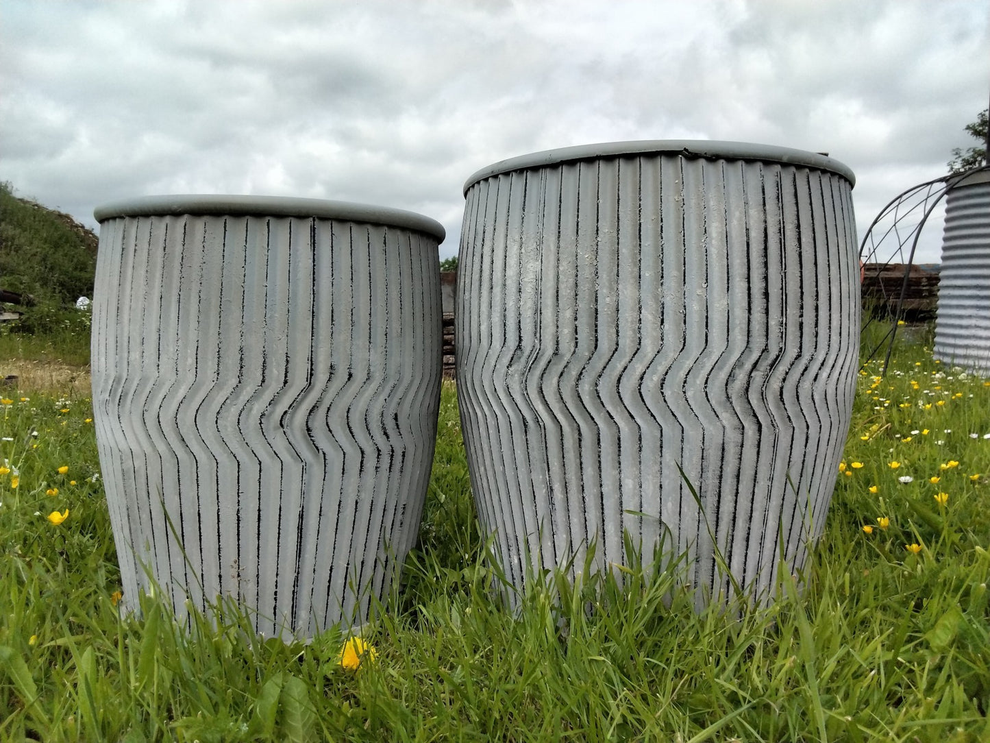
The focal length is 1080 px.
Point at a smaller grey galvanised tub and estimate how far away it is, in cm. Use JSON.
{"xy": [264, 400], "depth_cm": 120.9}
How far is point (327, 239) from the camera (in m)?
1.22
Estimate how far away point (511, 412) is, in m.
1.24
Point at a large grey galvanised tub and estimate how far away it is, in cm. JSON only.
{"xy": [658, 351], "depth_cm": 117.6}
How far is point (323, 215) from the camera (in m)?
1.21
